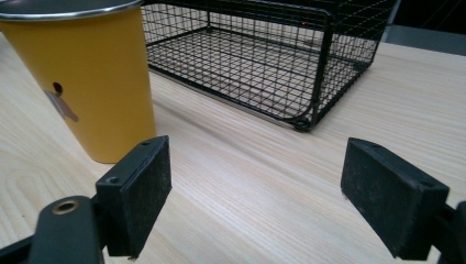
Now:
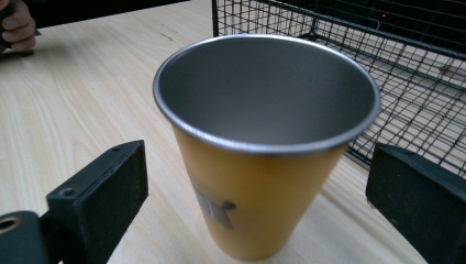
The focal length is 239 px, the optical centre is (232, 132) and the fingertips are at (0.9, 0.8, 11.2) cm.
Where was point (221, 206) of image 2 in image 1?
[55, 92]
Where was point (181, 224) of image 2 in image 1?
[64, 153]
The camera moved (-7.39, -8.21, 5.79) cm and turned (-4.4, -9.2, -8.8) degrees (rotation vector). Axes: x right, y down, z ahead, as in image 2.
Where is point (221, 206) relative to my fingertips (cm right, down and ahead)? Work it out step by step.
Same point in image 1: (55, 92)
Lens distortion: small
With the camera's turn undone = (55, 92) rotated by (4.4, 9.2, 8.8) degrees = (114, 56)
Disparity in y = 56 - 206 = -150 px
Pixels from centre = 56 - 132 = -76 px
Depth = (focal length · move down - pixels from centre · move ahead) / disparity = (239 · (-8.21) - (-76) · 5.79) / (-150) = (-1962.19 - (-440.04)) / (-150) = -1522.15 / (-150) = 10.1 cm
Right of the camera = (x - centre x) · depth / focal length = (221 - 232) · 10.1 / 239 = -0.5 cm
Down from the camera = (y - centre y) · depth / focal length = (206 - 132) · 10.1 / 239 = 3.1 cm
Offset = (right, down, depth) - fingertips = (-0.5, 3.1, 10.1) - (0.9, 0.8, 11.2) = (-1.4, 2.3, -1.1) cm
Would closing now pinch that exact spot? no
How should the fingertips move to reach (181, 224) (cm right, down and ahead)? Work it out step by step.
Same point in image 1: (64, 153)
Lens distortion: small
With the camera's turn undone = (64, 153) rotated by (4.4, 9.2, 8.8) degrees = (116, 113)
Disparity in y = 113 - 224 = -111 px
Pixels from centre = 113 - 132 = -19 px
Depth = (focal length · move down - pixels from centre · move ahead) / disparity = (239 · (-8.21) - (-19) · 5.79) / (-111) = (-1962.19 - (-110.01)) / (-111) = -1852.18 / (-111) = 16.7 cm
Right of the camera = (x - centre x) · depth / focal length = (181 - 232) · 16.7 / 239 = -3.6 cm
Down from the camera = (y - centre y) · depth / focal length = (224 - 132) · 16.7 / 239 = 6.4 cm
Offset = (right, down, depth) - fingertips = (-3.6, 6.4, 16.7) - (0.9, 0.8, 11.2) = (-4.5, 5.6, 5.5) cm
Would closing now pinch that exact spot? no
